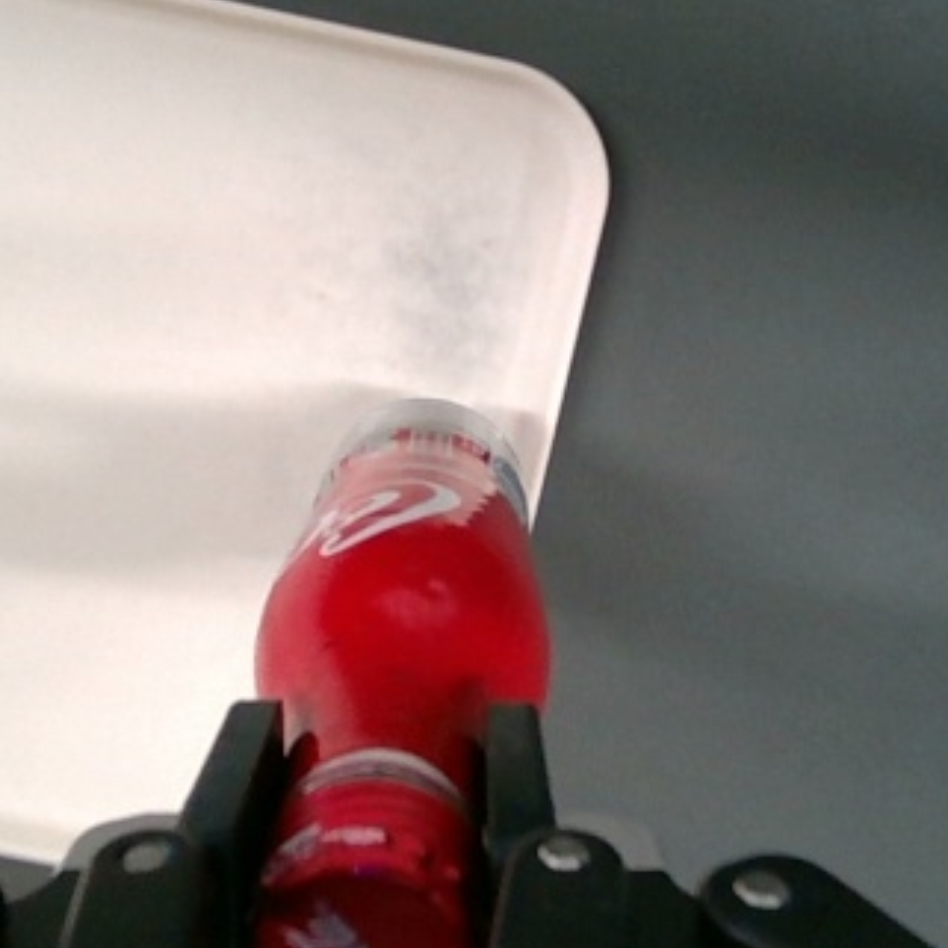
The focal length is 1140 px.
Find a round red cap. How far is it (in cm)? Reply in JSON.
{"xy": [361, 934], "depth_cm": 12.0}
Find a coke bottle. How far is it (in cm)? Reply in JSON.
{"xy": [403, 624], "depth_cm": 16.8}
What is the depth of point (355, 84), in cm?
32.3
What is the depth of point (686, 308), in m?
0.335
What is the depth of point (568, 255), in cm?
32.8
